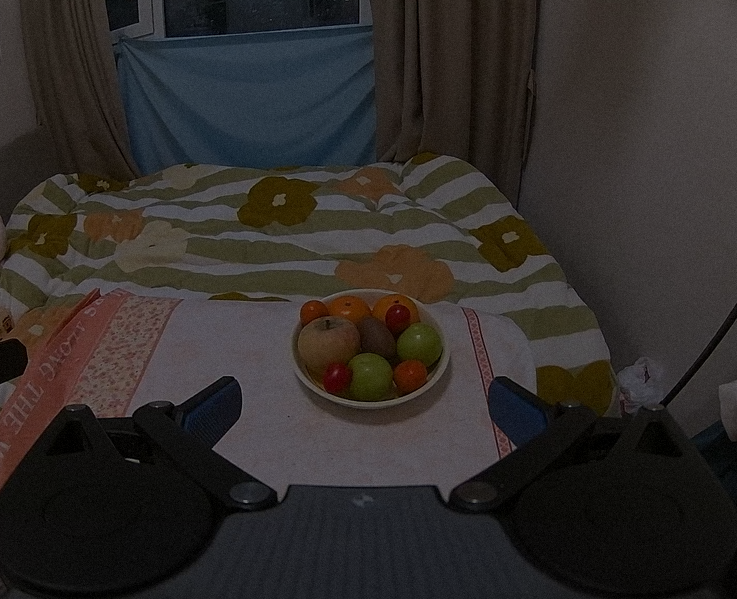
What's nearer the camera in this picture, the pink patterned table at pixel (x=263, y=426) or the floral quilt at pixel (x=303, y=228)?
The pink patterned table is closer to the camera.

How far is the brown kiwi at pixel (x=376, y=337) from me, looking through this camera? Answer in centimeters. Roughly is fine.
The brown kiwi at pixel (x=376, y=337) sits about 46 centimetres away.

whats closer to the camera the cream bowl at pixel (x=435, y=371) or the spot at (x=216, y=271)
The cream bowl at pixel (x=435, y=371), it seems.

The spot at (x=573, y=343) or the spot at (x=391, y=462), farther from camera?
The spot at (x=573, y=343), it's more distant.

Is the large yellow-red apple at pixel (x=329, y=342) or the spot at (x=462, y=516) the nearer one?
Looks like the spot at (x=462, y=516).

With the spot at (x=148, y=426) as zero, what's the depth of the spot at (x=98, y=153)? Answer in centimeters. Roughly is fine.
Approximately 128 centimetres.

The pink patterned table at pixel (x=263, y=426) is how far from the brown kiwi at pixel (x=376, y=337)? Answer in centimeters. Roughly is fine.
17 centimetres

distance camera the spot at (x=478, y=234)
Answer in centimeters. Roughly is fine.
About 109 centimetres from the camera.

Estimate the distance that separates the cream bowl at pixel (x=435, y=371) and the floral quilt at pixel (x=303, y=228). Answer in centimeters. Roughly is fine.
Roughly 71 centimetres.

